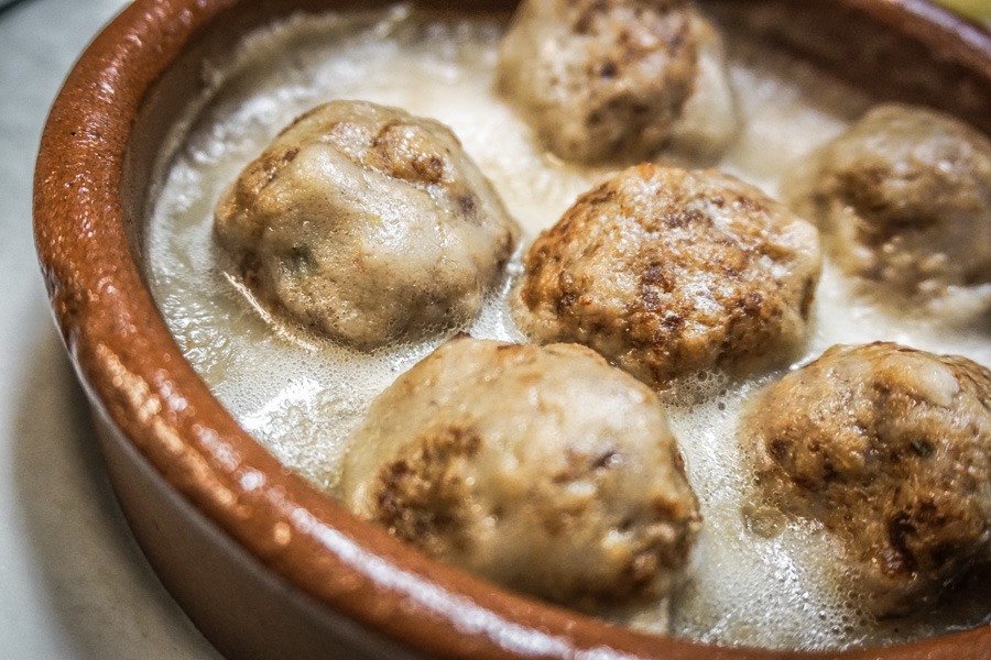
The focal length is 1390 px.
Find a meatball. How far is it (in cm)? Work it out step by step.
Location: (530, 472)
Edge pixels: (368, 419), (698, 525)
Apparent span = √((698 - 368)² + (525 - 419)²) = 347 px
Actual span ≈ 4.0 cm
Distance from the camera = focal length × actual span / apparent span = 1390 × 4.0 / 347 = 16.0 cm
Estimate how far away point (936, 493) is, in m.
0.17
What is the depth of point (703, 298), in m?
0.18
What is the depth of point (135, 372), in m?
0.16
